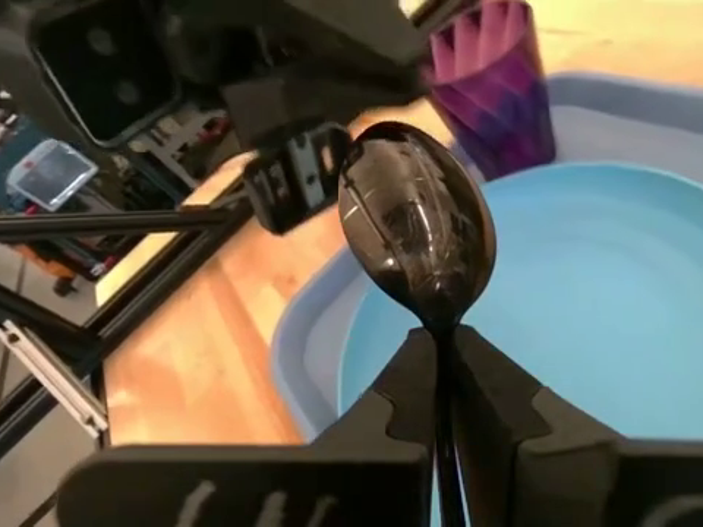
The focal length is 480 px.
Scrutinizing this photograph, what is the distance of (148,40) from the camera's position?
17.7 cm

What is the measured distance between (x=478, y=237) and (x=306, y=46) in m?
0.082

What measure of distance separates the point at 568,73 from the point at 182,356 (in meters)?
0.453

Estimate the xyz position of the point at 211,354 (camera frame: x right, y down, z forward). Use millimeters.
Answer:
(-136, 90, 474)

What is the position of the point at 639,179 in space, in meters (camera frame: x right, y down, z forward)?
(0.173, -0.051, 0.271)

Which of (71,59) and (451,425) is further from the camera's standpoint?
(71,59)

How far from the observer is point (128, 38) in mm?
172

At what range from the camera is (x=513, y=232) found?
328 millimetres

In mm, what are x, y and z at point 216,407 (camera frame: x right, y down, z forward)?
(-118, 127, 425)

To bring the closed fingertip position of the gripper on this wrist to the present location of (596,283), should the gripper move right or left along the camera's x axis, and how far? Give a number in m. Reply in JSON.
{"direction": "right", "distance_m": 0.130}

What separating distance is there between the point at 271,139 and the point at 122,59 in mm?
57

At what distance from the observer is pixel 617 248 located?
280mm

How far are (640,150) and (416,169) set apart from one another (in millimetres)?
288

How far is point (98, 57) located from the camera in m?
0.166

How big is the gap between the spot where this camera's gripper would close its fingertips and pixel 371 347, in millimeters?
215

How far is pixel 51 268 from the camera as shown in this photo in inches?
134.28

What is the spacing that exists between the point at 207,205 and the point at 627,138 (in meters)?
0.458

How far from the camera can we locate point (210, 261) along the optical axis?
591 mm

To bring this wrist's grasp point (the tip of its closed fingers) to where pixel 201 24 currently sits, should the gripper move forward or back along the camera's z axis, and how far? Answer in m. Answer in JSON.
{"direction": "forward", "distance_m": 0.052}

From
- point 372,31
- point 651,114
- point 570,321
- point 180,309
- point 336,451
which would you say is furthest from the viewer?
point 180,309

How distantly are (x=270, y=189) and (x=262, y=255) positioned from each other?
32.1 centimetres

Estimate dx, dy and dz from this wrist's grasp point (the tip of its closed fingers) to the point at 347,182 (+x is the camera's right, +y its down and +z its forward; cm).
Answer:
(-2.0, -3.9, 1.2)

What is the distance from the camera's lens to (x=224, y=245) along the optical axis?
594 mm

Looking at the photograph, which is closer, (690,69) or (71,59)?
(71,59)

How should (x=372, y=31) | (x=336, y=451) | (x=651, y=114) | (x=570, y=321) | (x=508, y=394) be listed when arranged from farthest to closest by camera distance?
(x=651, y=114) → (x=570, y=321) → (x=372, y=31) → (x=508, y=394) → (x=336, y=451)

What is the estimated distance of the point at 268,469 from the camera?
0.035 metres

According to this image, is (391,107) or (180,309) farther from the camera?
(180,309)
